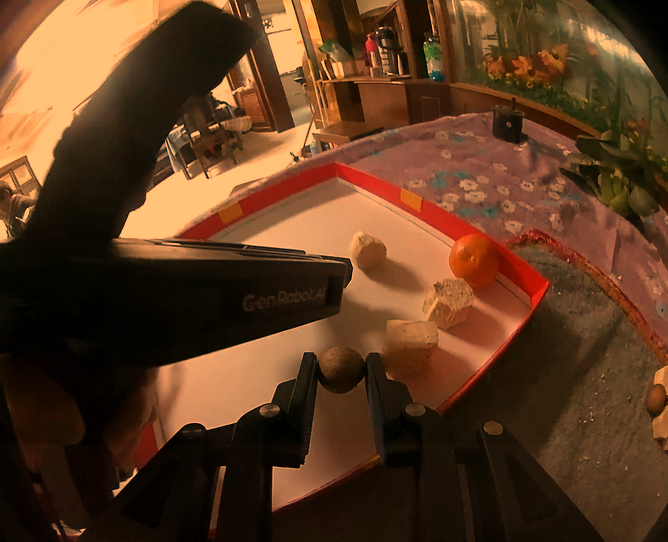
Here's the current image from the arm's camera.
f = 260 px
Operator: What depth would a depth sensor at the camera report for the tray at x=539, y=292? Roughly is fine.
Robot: 13cm.
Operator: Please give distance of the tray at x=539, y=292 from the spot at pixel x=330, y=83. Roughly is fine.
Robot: 212cm.
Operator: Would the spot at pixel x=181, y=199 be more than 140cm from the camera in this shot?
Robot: Yep.
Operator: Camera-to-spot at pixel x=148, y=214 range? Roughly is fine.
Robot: 245cm.
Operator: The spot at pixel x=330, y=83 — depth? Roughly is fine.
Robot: 147cm.
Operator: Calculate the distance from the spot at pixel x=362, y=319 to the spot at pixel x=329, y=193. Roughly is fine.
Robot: 17cm.
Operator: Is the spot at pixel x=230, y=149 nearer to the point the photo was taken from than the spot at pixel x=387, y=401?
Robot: Nope.
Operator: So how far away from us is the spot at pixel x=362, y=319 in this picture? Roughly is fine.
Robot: 16cm.
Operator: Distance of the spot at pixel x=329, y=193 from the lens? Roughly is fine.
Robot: 27cm.
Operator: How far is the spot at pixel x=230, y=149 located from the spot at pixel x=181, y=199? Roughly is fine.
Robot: 95cm.
